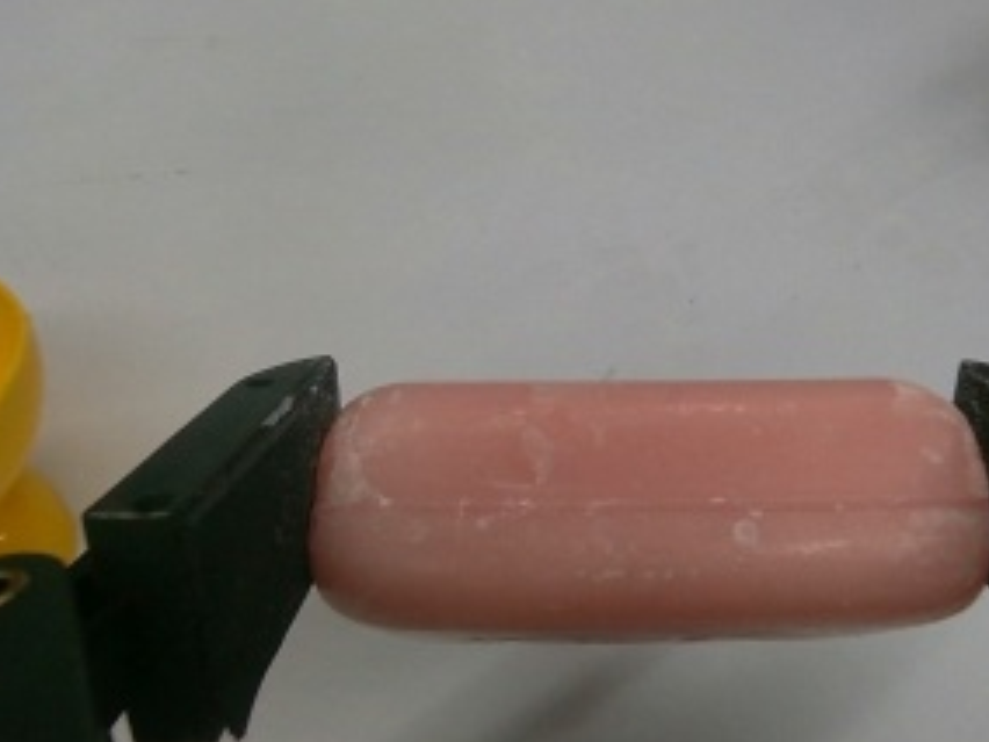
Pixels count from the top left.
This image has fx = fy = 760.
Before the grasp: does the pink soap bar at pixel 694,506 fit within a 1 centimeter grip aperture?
No.
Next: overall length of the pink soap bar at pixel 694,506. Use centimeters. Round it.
I'd say 7 centimeters.
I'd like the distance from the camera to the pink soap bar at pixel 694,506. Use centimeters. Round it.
Depth: 8 centimeters.
